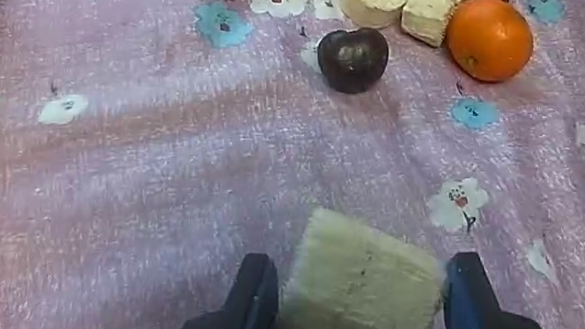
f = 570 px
Ignore everything else; how wide is the dark round fruit located at (354, 59)?
Roughly 2.5 cm.
So how far away from us is the dark round fruit located at (354, 59) in this picture?
Roughly 20.5 cm.
